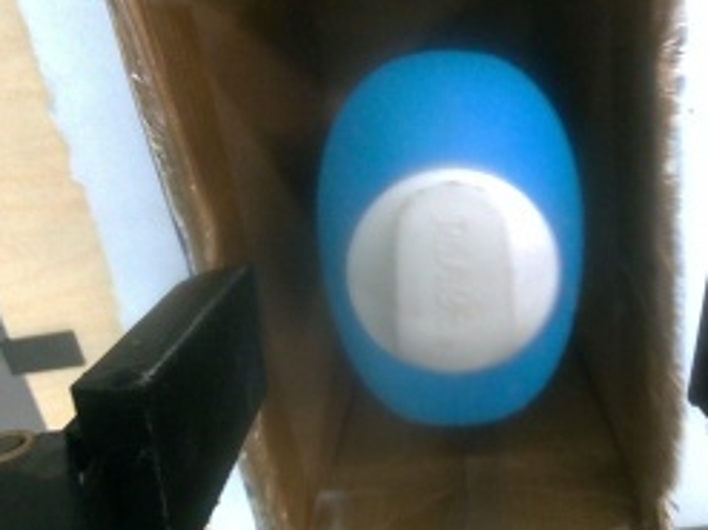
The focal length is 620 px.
Less than 200 mm between the lens and the bottle at (454, 296)? Reply YES or NO. Not visible? Then just say 'not visible'.
YES

Can the camera see the box right now? Reply YES or NO.
YES

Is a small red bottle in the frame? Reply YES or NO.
NO

Could you estimate how far the spot at (118, 64) is from the camera? Give it in mm. Tell me briefly.
It's about 297 mm away.

In terms of distance from the camera, does the spot at (159, 462) exceed the spot at (133, 41)? Reply YES or NO.
NO

